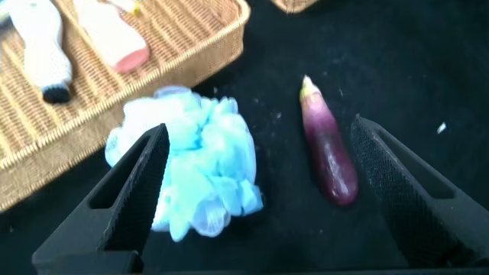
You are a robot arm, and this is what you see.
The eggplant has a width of thirty-nine millimetres.
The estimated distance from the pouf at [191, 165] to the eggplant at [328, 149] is one hundred sixty-four millimetres.
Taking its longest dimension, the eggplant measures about one hundred seventy-two millimetres.
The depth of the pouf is one hundred ninety millimetres.
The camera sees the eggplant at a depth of two hundred seventy-nine millimetres.
